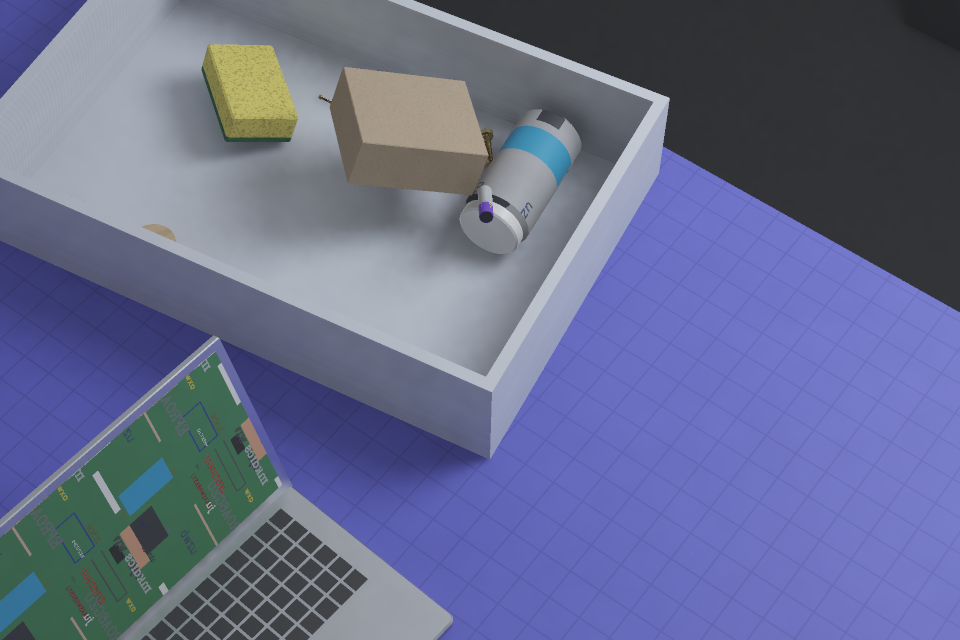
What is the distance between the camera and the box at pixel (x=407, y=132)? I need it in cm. approximately 182 centimetres
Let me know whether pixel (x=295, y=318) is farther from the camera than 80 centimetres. yes
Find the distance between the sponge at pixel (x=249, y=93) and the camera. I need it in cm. approximately 195 centimetres
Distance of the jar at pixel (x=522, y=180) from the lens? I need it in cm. approximately 187 centimetres
